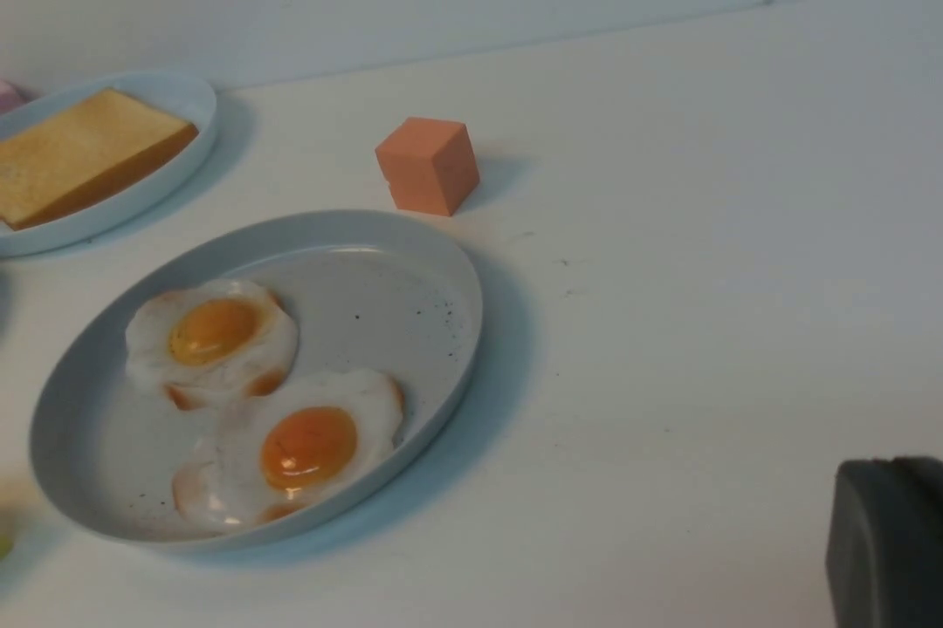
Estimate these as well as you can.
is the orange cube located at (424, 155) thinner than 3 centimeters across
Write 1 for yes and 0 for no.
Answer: 0
